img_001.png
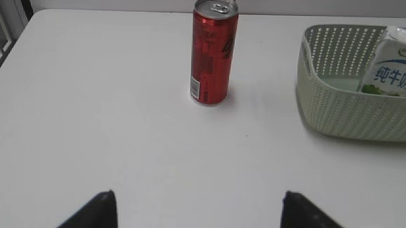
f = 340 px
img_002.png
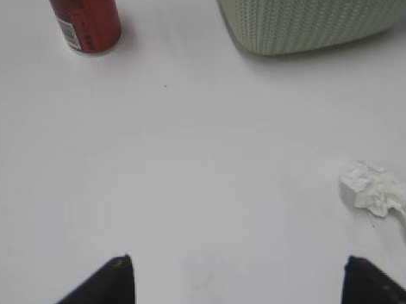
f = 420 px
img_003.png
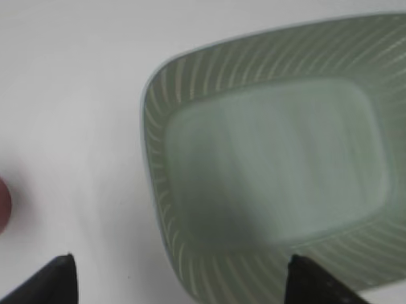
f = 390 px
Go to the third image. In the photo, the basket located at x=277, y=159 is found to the right of the gripper.
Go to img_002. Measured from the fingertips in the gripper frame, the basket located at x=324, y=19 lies 79 millimetres to the right, 71 millimetres up and 302 millimetres forward.
